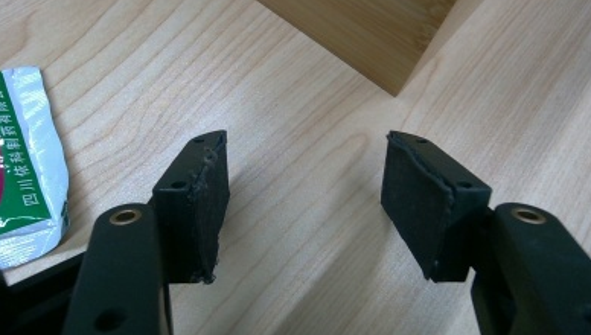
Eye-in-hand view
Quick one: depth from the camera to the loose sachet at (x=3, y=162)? 0.098 metres.
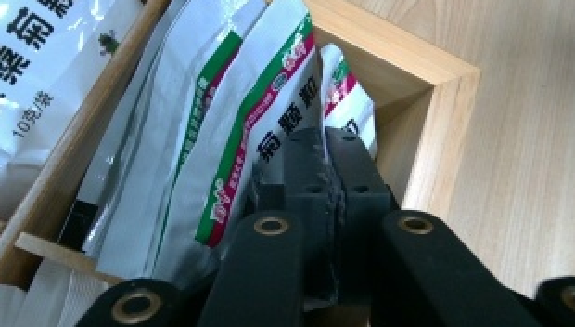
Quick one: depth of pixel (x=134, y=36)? 0.090 metres.
